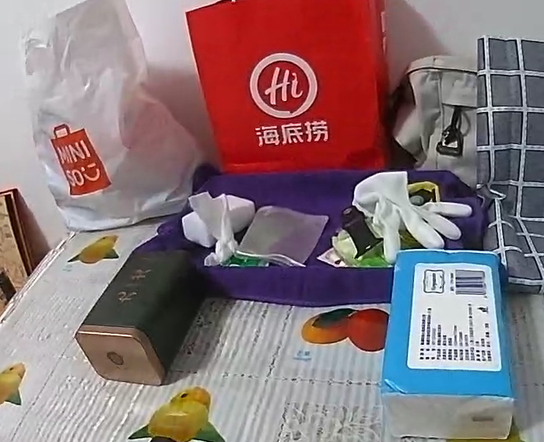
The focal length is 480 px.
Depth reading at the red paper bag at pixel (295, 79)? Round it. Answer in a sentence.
It's roughly 58 centimetres from the lens.

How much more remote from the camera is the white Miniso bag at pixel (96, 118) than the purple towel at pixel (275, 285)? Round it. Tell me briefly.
About 11 centimetres further away.

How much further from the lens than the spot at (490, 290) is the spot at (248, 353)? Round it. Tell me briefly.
Roughly 8 centimetres.

